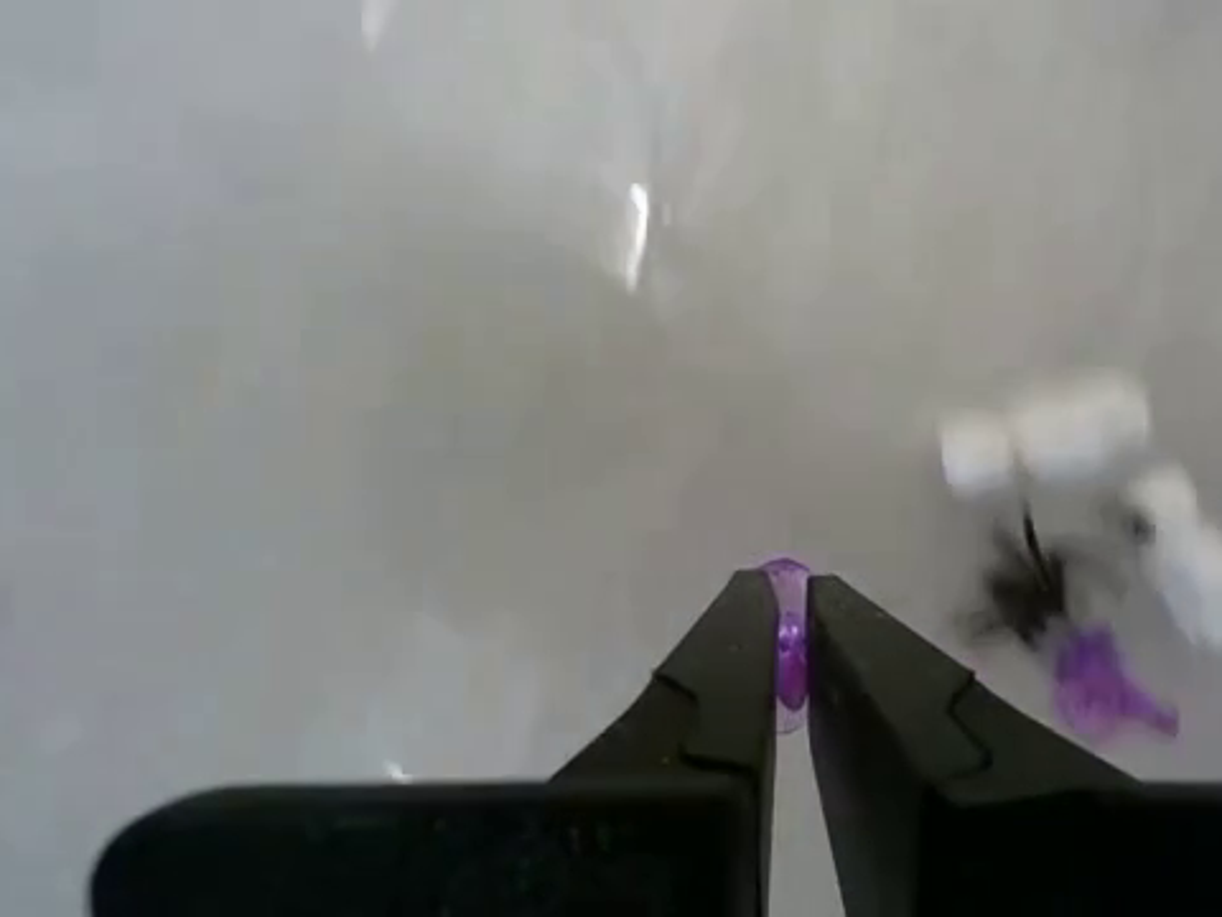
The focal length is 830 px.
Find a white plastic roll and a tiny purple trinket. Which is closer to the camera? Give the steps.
White plastic roll: at (976, 447), depth ≈ 13.9 cm
Tiny purple trinket: at (1101, 699), depth ≈ 16.5 cm
Compare the depths: 13.9 < 16.5
Answer: white plastic roll
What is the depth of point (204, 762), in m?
0.12
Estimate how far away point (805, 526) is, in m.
0.14
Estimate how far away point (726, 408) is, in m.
0.13
